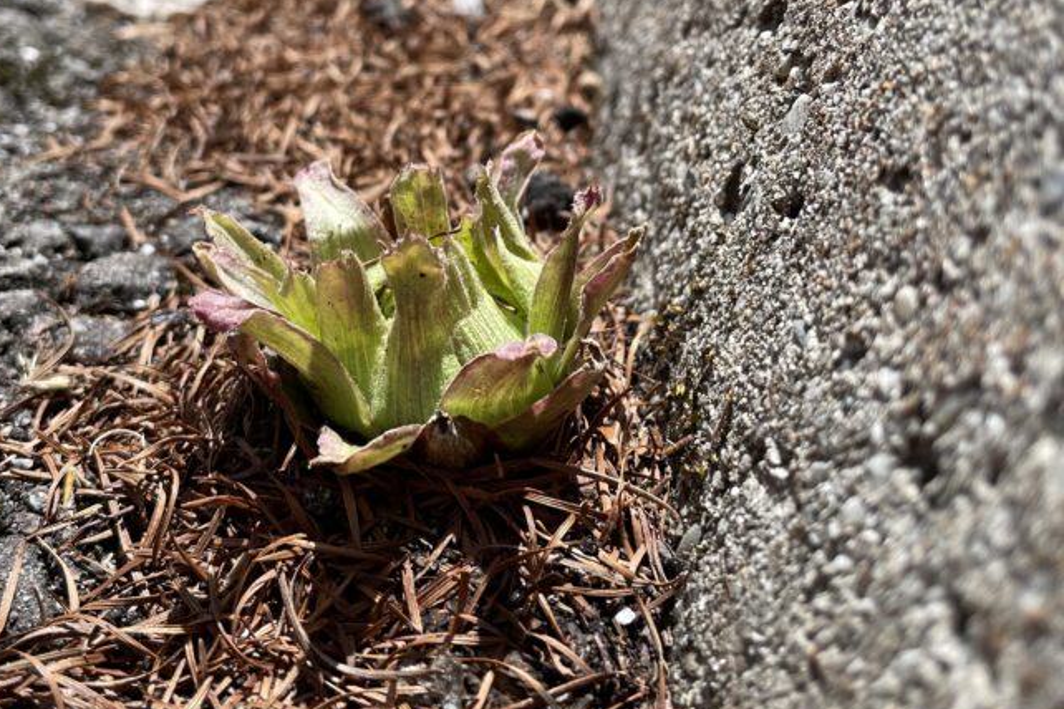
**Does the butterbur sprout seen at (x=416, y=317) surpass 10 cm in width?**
no

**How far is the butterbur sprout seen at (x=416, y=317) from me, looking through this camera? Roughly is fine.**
about 28 cm

